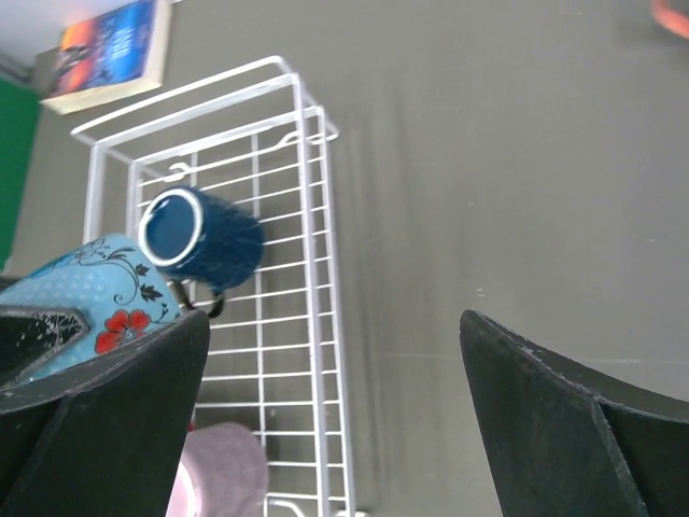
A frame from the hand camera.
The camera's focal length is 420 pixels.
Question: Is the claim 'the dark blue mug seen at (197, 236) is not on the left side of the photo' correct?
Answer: no

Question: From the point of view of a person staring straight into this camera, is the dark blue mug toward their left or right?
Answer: right

